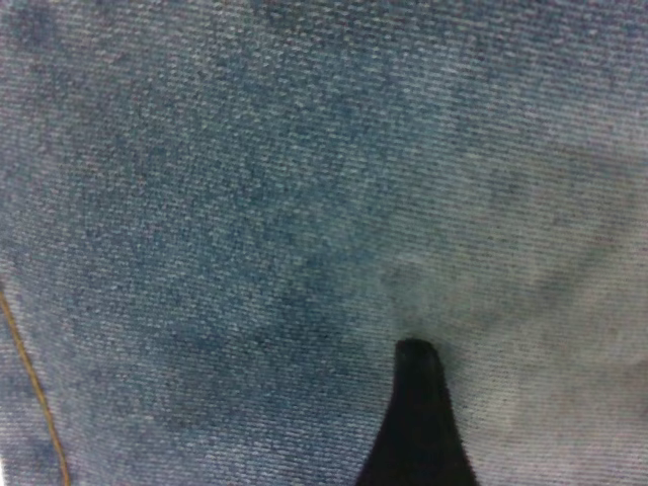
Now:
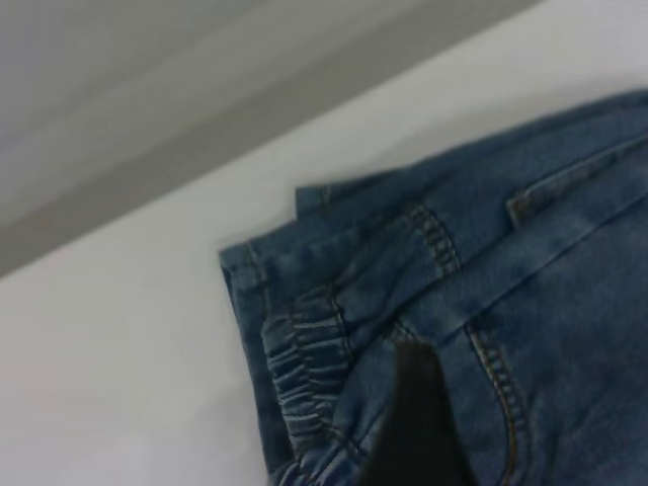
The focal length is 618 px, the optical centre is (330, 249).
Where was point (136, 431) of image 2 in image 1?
out of view
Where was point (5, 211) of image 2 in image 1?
out of view
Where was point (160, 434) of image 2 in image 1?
out of view
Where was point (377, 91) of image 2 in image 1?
out of view
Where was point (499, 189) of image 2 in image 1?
out of view
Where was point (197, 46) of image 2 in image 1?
out of view
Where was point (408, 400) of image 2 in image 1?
on the gripper
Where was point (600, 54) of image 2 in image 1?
out of view
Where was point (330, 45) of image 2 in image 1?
out of view
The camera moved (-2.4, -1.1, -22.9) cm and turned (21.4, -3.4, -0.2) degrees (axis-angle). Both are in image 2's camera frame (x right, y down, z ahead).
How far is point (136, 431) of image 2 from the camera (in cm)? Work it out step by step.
Match in image 1: out of view, so can't triangulate
Estimated depth ~ 36.2 cm
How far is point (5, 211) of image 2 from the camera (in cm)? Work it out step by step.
Match in image 1: out of view, so can't triangulate
Estimated depth ~ 40.6 cm
